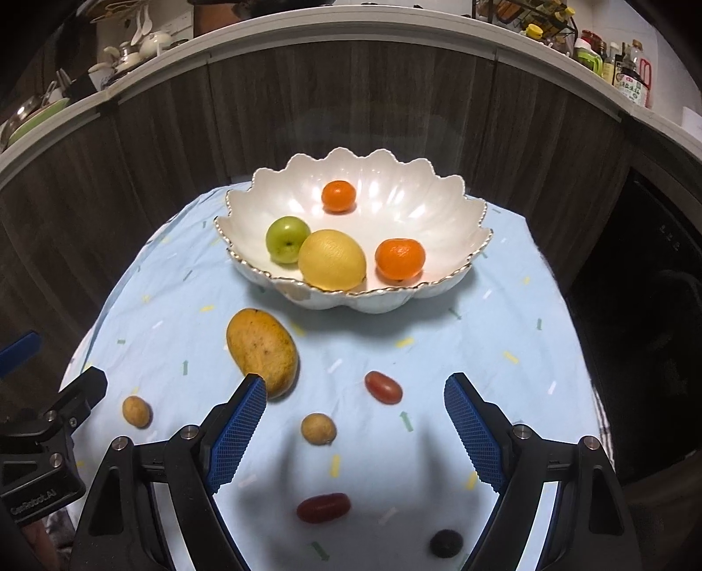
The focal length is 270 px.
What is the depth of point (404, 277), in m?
0.242
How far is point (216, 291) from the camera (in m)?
0.254
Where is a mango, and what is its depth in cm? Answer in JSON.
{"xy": [261, 349], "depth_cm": 18.3}
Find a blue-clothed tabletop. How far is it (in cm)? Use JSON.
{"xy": [505, 308], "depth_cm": 24.2}
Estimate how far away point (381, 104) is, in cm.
41.8
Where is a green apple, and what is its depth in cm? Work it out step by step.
Position in the image: (288, 240)
Edge pixels: (274, 262), (296, 217)
Size in the image = √((296 - 274)² + (262 - 217)²) = 50 px
Physical size ≈ 4.9 cm
Distance from the camera = focal length × physical size / size in the image = 270 × 4.9 / 50 = 26.5 cm
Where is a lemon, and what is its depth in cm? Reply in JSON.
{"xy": [332, 259], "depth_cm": 21.7}
